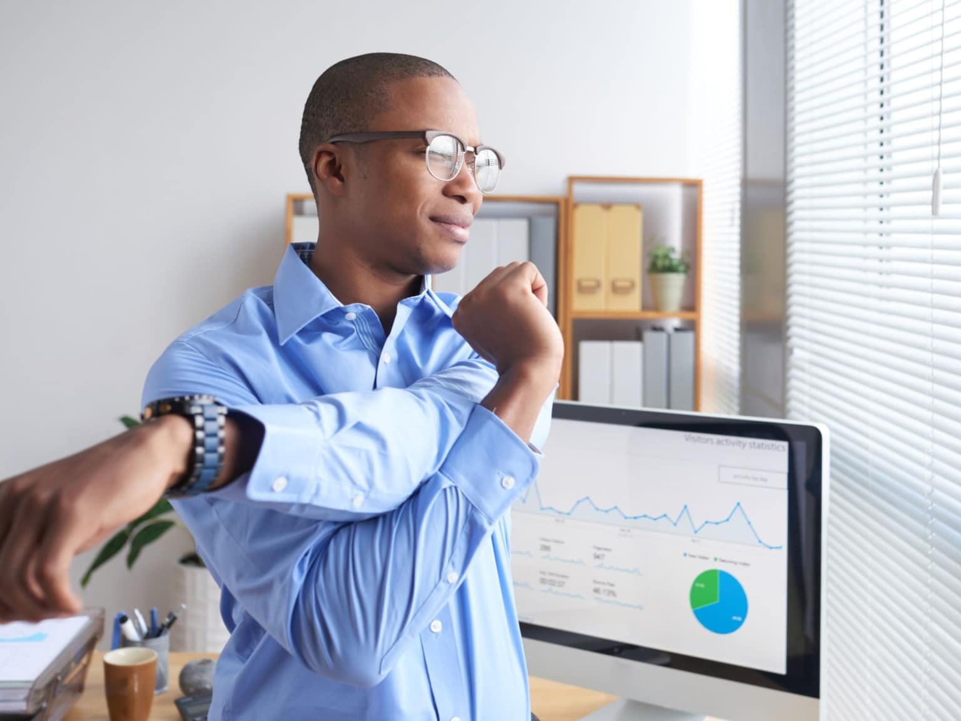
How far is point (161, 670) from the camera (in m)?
1.668
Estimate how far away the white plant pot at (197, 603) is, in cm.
307.6
